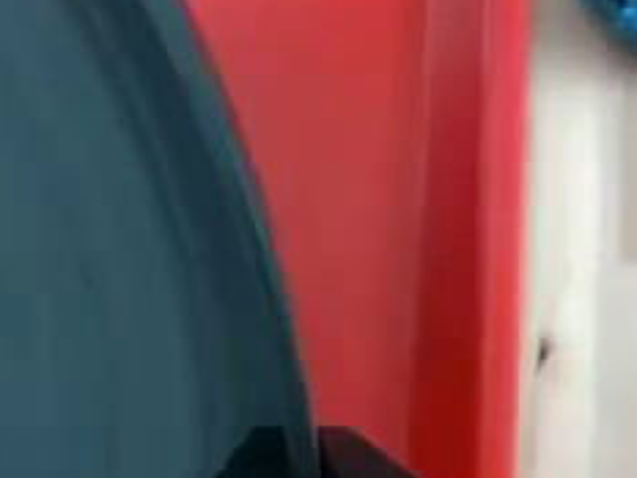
Work out which of the surface at column 105, row 311 and the surface at column 577, row 114 is closer to the camera. Format: JSON
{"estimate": "surface at column 105, row 311"}
Distance of the surface at column 503, row 344 from the lens (centimeters)? A rough figure will do. Format: JSON
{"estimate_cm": 22}
Is the surface at column 295, row 281 nearer to the camera than the surface at column 152, row 325, or the other way round? Format: JSON
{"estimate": "surface at column 152, row 325"}
From this vantage point, how far off is the surface at column 369, row 226 (centimeters)? A rough figure will do. Format: JSON
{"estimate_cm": 24}
